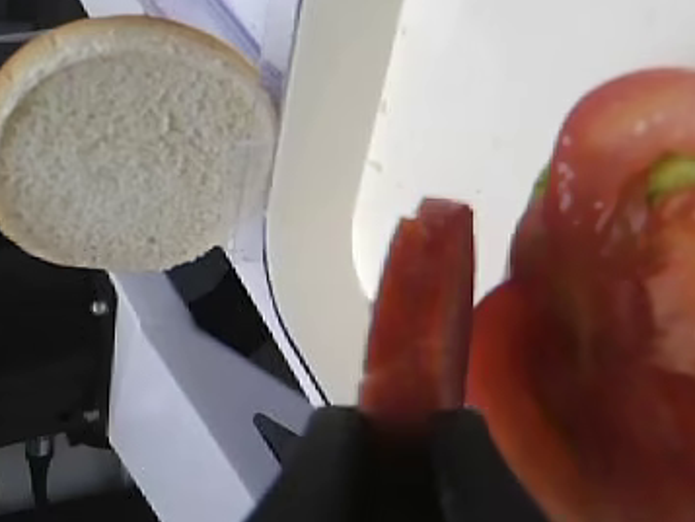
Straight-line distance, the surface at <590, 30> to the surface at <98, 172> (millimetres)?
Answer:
The surface at <590, 30> and the surface at <98, 172> sit about 166 mm from each other.
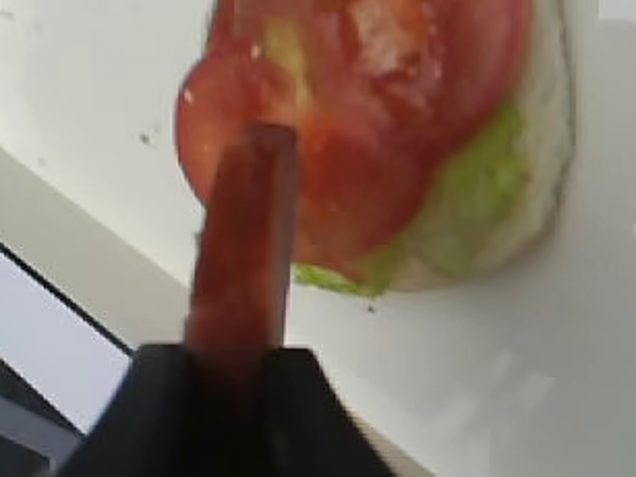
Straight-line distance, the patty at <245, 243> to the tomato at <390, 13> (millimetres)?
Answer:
The patty at <245, 243> and the tomato at <390, 13> sit about 88 mm from each other.
